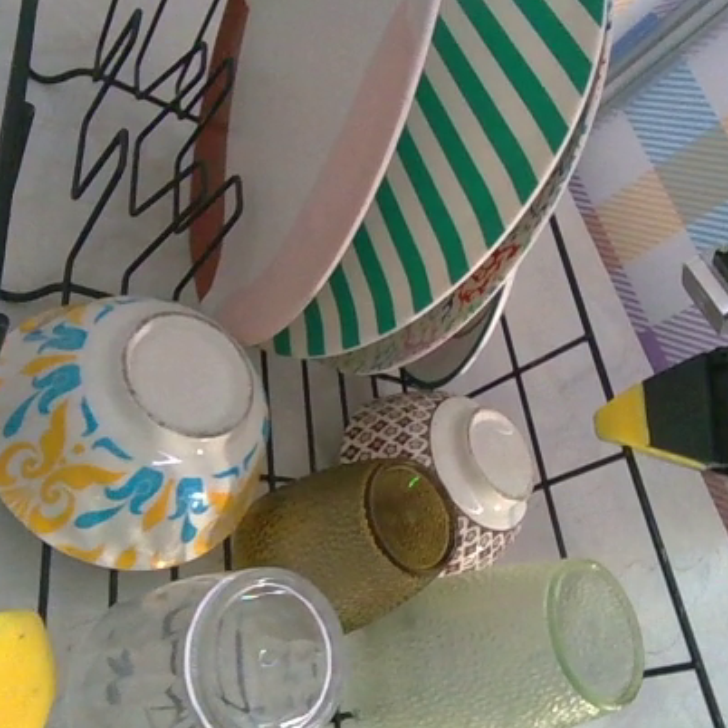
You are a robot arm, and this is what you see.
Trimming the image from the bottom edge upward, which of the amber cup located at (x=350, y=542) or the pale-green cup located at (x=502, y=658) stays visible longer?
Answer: The amber cup.
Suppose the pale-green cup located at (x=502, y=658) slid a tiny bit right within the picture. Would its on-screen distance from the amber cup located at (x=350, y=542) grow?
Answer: Yes.
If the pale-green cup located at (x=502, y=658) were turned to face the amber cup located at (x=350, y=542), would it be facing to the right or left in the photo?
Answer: Left.
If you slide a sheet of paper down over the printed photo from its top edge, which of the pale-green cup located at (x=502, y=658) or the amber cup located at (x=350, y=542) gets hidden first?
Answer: The amber cup.
